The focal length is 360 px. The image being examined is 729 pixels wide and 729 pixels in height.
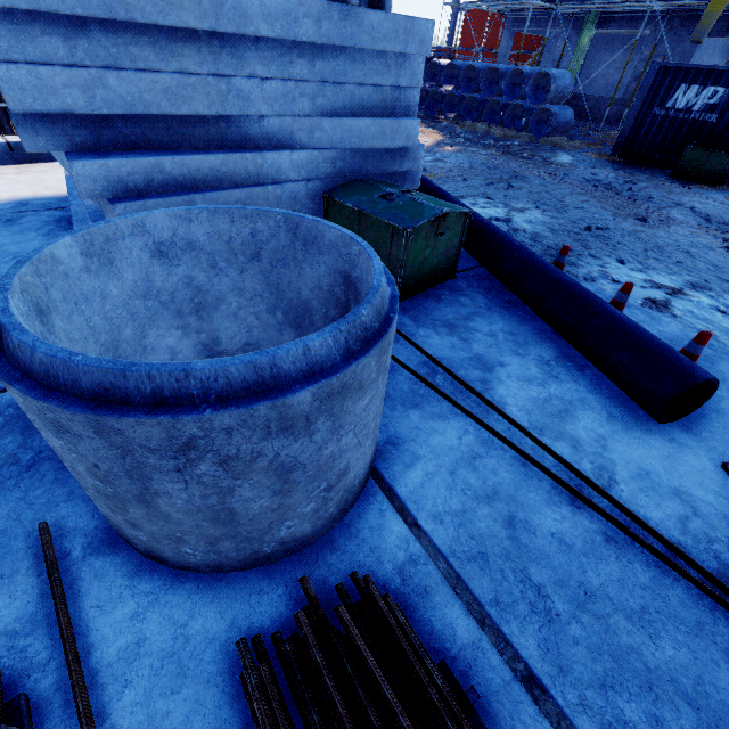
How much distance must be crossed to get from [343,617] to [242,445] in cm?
90

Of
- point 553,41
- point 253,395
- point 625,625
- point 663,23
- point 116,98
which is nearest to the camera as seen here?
point 253,395

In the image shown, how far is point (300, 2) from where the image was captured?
10.8ft

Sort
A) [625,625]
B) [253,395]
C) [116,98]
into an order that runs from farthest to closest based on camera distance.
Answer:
[116,98], [625,625], [253,395]

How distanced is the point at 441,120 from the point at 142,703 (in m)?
21.0

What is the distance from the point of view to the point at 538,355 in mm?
3436

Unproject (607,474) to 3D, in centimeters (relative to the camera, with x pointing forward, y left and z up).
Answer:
(246, -164, -74)

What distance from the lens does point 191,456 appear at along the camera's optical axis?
1.21 m

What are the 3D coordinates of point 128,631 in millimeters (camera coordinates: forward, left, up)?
(1613, 1046, -1182)

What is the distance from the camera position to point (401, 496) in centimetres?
222

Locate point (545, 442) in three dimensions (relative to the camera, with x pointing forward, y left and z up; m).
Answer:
(2.63, -1.30, -0.56)

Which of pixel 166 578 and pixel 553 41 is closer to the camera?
pixel 166 578

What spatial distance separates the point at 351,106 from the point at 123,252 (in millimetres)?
3306

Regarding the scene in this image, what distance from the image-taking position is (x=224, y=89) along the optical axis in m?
3.39

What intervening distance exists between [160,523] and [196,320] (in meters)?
1.47

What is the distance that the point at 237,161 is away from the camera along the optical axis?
369 centimetres

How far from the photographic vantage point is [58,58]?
2.75 m

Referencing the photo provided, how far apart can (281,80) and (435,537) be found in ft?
14.0

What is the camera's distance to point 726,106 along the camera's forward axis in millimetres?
10055

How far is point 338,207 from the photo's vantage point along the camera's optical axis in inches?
160

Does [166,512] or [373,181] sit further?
[373,181]

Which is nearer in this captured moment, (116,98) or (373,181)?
(116,98)

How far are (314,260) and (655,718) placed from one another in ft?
9.02
